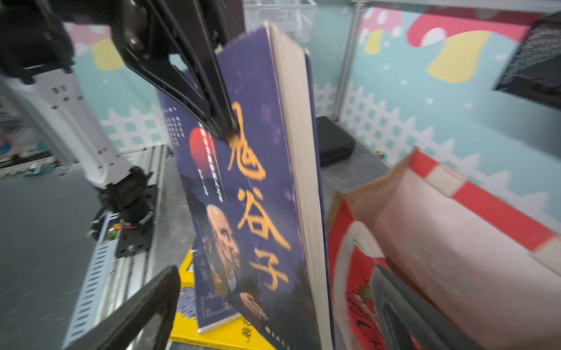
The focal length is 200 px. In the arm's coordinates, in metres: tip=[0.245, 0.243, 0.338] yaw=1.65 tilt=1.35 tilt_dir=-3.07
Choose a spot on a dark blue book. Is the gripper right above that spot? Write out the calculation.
Dark blue book: at (217, 312)
Going straight down, the gripper lands at: (273, 332)
Gap right in the image ~ -0.087 m
Gap up in the image ~ 0.065 m
Image right, in the arm's axes = (cos(yaw), sin(yaw)) = (cos(1.65), sin(1.65)) = (-0.079, 0.997)
Image up, in the arm's axes = (-sin(yaw), cos(yaw)) = (-0.997, -0.079)
Move = gap right * image right + gap up * image up = -0.087 * (-0.079, 0.997) + 0.065 * (-0.997, -0.079) = (-0.058, -0.092) m
Goal = tip + move = (0.245, 0.243) + (-0.058, -0.092) = (0.187, 0.151) m
Distance to move = sqrt((-0.058)**2 + (-0.092)**2) = 0.109 m
Lined up (within 0.02 m)? 0.109 >= 0.02, so no
